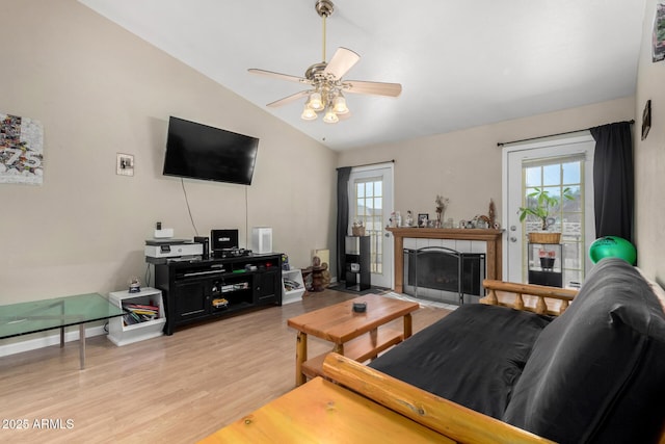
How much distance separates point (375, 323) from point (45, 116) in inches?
136

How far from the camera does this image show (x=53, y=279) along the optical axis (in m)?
2.86

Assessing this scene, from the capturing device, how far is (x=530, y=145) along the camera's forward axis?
3.70 metres

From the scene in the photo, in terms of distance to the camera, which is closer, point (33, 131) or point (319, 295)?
point (33, 131)

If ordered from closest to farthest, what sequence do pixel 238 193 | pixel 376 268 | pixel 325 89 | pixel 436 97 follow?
pixel 325 89
pixel 436 97
pixel 238 193
pixel 376 268

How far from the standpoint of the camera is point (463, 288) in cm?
411

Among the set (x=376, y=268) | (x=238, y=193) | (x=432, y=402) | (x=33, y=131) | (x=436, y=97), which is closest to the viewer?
(x=432, y=402)

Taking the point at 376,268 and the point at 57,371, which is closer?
the point at 57,371

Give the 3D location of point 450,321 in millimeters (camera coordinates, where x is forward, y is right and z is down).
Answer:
(1918, 737, 623)

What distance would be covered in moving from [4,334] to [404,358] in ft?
8.74

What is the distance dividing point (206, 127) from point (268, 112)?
1.19 metres

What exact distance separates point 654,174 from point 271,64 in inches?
132

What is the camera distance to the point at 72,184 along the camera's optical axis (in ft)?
9.70

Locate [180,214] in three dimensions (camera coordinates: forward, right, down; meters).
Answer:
(3.72, -1.84, -0.09)

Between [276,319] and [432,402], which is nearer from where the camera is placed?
[432,402]

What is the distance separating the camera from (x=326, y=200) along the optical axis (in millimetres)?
5602

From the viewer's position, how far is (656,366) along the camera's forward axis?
0.62 m

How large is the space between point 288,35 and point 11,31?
2355mm

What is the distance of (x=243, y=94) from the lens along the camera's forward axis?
4.16m

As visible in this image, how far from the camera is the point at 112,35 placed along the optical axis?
10.4ft

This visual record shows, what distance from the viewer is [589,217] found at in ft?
10.9

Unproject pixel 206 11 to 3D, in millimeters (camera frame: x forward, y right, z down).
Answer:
(2814, -1158, -1925)

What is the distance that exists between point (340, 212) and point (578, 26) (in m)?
3.88
